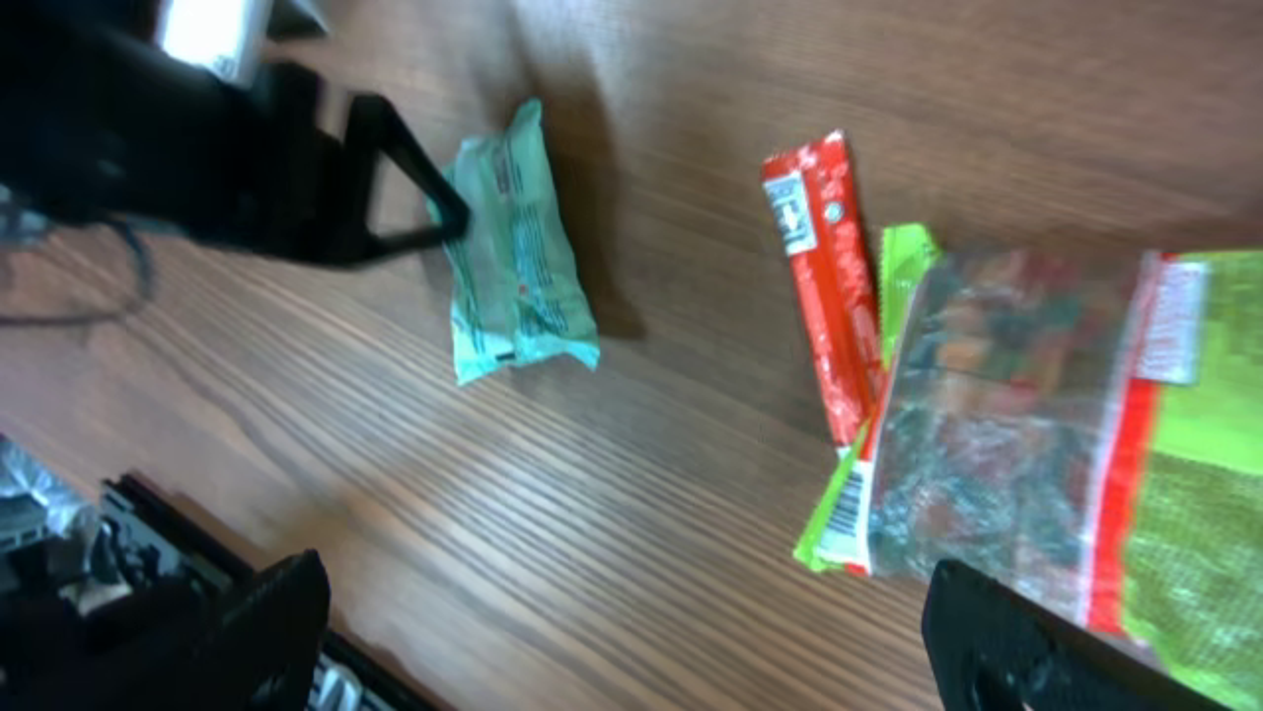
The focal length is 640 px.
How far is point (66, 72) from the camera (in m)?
0.175
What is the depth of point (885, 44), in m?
0.247
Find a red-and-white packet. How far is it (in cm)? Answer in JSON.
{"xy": [810, 180], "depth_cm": 26.3}
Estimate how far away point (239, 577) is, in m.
0.461
